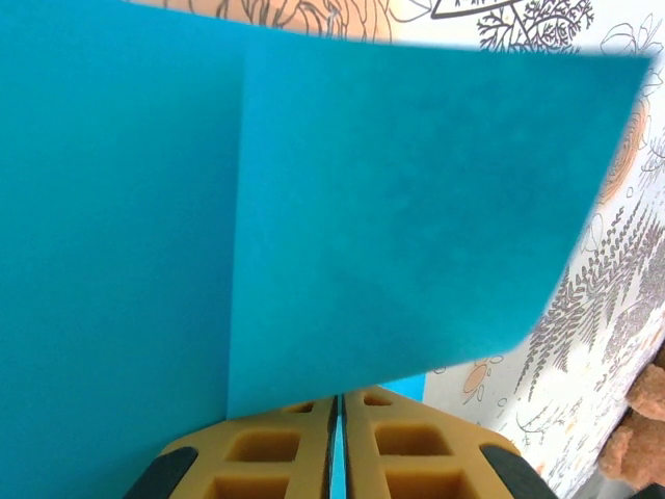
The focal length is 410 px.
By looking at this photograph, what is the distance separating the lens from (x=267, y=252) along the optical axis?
0.198 feet

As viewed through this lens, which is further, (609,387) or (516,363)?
(609,387)

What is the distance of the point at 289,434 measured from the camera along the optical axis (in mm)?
69

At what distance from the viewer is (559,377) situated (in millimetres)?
220

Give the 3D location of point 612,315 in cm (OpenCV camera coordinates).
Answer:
(17.2, 4.0, 24.4)

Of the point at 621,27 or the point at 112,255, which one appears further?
the point at 621,27

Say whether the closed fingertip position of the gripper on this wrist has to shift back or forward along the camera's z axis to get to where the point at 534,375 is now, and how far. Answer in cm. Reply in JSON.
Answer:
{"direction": "forward", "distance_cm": 9.5}

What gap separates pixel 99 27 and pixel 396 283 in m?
0.05

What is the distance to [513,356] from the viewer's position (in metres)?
0.16

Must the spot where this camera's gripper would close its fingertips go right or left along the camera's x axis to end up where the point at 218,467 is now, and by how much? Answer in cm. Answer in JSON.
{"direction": "left", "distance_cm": 1.8}

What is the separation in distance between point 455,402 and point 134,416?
0.11 meters

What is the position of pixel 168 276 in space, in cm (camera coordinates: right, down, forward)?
(-2.2, 0.4, 5.7)

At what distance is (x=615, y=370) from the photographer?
327 millimetres

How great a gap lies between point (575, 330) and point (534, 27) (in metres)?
0.16

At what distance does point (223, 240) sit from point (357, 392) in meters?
0.04

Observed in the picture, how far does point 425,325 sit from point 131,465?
0.168ft

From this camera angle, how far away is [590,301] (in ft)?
0.66

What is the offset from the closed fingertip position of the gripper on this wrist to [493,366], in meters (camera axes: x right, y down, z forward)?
(0.059, 0.008, 0.057)

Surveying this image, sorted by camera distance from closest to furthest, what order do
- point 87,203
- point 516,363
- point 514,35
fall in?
1. point 87,203
2. point 514,35
3. point 516,363

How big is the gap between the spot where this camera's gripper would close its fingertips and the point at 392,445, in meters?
0.02

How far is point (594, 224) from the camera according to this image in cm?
16.3

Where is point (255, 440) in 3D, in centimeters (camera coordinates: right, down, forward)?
(-1.3, 3.3, 7.0)

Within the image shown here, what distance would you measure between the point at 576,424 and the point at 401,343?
318mm

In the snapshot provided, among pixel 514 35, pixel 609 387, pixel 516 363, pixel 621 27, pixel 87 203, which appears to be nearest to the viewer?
pixel 87 203

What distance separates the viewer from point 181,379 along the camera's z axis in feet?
0.21

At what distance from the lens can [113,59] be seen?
4.4cm
